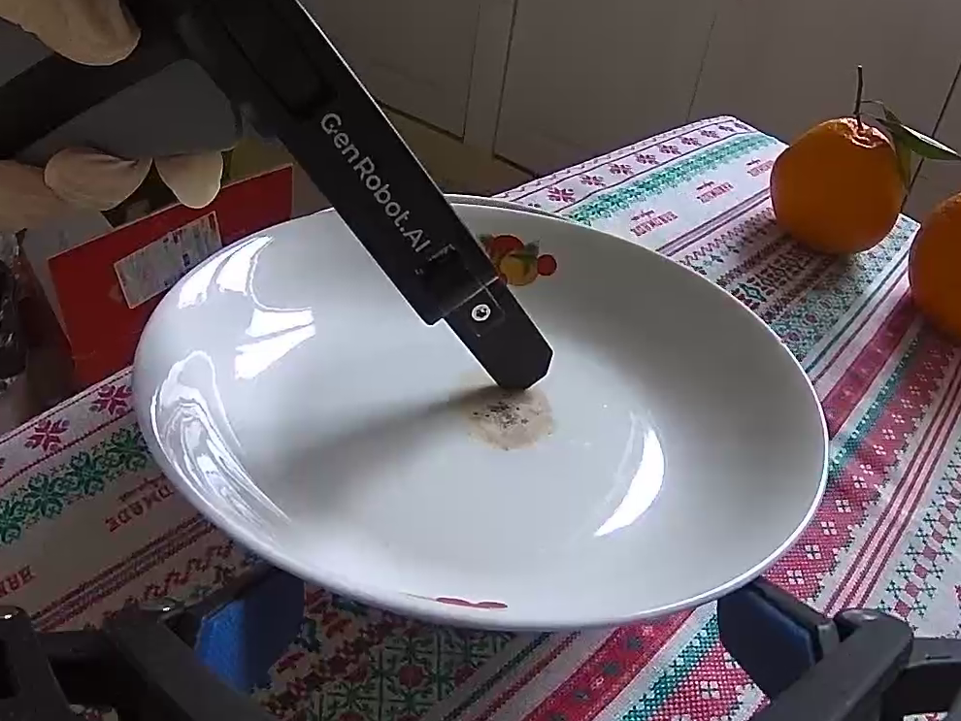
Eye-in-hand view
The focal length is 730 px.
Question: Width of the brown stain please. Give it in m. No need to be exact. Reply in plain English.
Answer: Looks like 0.02 meters.

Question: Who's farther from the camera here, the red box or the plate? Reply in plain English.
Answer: The red box is more distant.

